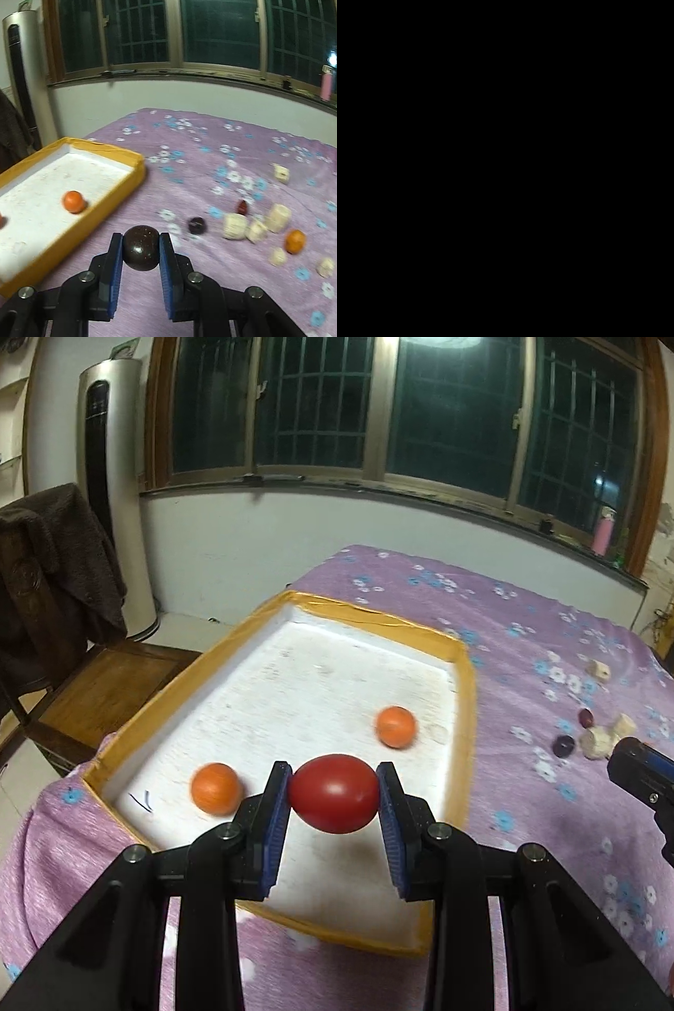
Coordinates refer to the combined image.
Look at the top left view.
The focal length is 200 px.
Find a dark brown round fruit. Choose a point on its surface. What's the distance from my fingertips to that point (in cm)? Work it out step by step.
Where the fingertips would meet: at (140, 244), depth ≈ 12.9 cm
Dark brown round fruit: at (141, 247), depth ≈ 10.4 cm
Forward = object depth - fingertip depth = 10.4 - 12.9 = -2.5 cm
Right of the fingertips ≈ 0.0 cm
Down from the fingertips ≈ -0.5 cm
Distance = √(forward² + right² + down²) = √((-2.5)² + 0.0² + (-0.5)²) = 2.5 cm
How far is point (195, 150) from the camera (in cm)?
40.3
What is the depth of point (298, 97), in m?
0.79
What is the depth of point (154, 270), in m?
0.21
